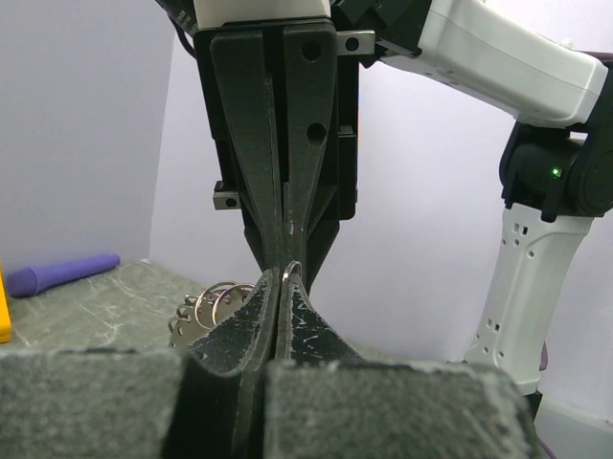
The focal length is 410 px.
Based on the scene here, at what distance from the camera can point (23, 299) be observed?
684mm

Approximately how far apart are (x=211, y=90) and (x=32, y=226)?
26.33 inches

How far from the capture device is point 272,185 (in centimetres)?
17.1

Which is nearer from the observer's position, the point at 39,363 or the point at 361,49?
the point at 39,363

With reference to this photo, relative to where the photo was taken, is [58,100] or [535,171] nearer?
[535,171]

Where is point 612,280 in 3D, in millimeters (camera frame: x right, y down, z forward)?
(483, 81, 652)

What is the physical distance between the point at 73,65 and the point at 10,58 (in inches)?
4.12

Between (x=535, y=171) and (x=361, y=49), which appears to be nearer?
(x=361, y=49)

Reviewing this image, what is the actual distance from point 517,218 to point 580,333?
423 millimetres

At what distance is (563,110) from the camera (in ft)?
1.11

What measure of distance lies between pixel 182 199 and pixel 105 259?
20.6 cm

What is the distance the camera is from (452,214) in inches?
28.55

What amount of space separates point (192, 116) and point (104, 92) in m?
0.18

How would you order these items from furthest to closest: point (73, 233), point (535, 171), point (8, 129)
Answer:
point (73, 233) → point (8, 129) → point (535, 171)

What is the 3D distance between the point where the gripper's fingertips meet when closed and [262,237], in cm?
2.8

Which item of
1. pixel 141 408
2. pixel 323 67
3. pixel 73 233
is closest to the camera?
pixel 141 408

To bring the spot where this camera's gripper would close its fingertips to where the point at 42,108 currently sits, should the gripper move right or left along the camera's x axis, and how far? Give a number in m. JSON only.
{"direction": "left", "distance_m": 0.419}

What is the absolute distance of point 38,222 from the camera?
0.71 meters

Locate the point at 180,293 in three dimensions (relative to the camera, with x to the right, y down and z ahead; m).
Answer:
(-0.256, 0.130, 0.836)

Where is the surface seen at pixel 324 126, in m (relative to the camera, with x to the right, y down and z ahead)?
(0.007, -0.042, 0.170)

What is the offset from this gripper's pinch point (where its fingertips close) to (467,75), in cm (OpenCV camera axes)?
(12.7, -13.2, 15.6)

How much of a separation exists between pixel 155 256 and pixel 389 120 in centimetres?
62.1

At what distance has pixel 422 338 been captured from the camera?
2.549 feet

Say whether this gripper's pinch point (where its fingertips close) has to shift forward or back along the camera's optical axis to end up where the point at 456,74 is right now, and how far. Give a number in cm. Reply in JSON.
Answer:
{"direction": "forward", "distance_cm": 15.5}

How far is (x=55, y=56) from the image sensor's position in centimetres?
65.5

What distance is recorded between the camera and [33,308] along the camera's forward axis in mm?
665

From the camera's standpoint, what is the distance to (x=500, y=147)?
683mm
